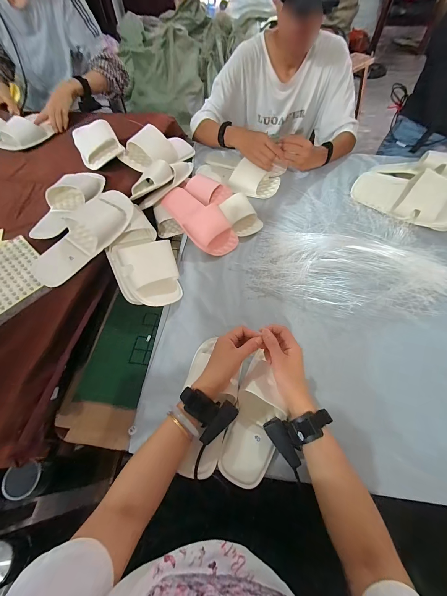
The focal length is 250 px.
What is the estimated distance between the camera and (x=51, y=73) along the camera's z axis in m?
0.879

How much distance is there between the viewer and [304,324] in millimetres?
538

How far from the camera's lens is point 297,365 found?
16.11 inches

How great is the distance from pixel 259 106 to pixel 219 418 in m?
1.018

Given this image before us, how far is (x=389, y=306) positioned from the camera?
0.537 metres

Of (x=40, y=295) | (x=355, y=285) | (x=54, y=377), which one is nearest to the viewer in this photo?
(x=54, y=377)

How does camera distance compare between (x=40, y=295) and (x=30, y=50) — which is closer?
(x=40, y=295)

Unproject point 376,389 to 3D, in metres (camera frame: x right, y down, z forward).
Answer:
(0.280, 0.167, 0.458)

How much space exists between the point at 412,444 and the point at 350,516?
187mm

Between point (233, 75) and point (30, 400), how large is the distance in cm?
103.9

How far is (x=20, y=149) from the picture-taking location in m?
0.712

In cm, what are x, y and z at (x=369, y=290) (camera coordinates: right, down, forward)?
(32.1, -1.6, 55.2)

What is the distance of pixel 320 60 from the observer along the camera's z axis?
2.651 ft

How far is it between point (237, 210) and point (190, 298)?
0.268m

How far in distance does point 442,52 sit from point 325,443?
1.339 meters

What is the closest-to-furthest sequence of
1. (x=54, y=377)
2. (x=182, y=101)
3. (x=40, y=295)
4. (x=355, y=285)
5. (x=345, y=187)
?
(x=54, y=377)
(x=40, y=295)
(x=355, y=285)
(x=345, y=187)
(x=182, y=101)

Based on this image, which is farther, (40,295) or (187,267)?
(187,267)

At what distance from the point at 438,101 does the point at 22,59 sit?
1491mm

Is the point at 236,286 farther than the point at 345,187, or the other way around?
the point at 345,187

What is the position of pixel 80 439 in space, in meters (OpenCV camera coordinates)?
(-0.254, 0.252, 0.447)

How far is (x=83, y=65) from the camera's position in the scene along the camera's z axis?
2.843 feet

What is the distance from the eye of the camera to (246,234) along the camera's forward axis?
0.663 meters

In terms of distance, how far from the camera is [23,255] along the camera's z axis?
512 millimetres
